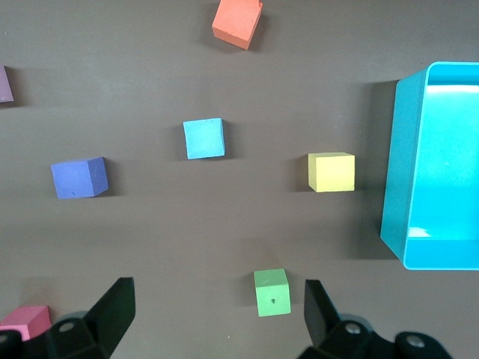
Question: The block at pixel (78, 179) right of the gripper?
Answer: No.

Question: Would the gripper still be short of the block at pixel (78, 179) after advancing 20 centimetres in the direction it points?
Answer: Yes.

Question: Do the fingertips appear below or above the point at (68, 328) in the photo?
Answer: Above.

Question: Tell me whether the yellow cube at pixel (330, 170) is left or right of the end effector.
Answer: Right.

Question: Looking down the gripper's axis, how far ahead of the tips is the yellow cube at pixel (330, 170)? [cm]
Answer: 32.3 centimetres.

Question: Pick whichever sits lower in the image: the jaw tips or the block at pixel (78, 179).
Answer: The jaw tips.

